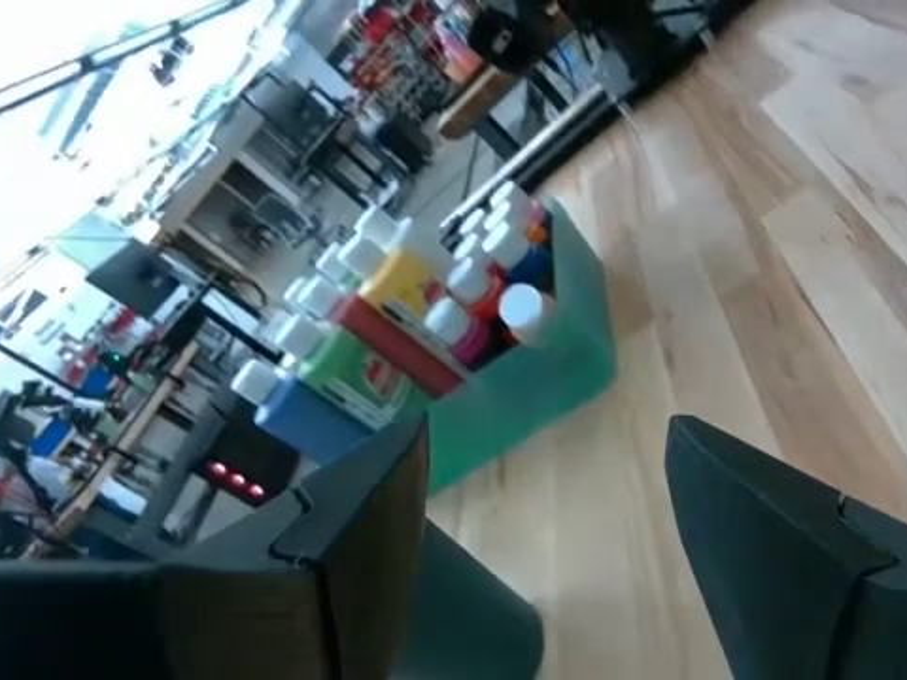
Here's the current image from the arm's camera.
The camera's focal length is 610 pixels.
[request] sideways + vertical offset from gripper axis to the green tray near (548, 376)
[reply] Right: 20mm, down: 99mm.
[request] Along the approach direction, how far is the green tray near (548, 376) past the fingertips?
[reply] 268mm.
